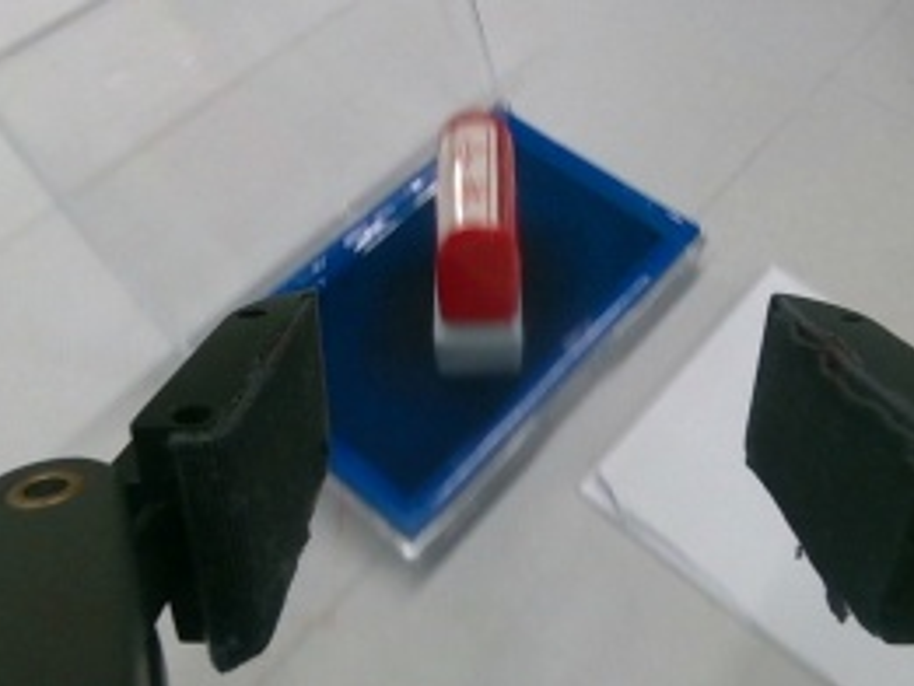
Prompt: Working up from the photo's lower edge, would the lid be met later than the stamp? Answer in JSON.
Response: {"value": "yes"}

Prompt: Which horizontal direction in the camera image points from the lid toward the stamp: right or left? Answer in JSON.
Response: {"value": "right"}

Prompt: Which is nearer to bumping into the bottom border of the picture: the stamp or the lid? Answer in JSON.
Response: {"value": "the stamp"}

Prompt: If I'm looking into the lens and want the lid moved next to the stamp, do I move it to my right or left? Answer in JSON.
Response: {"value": "left"}

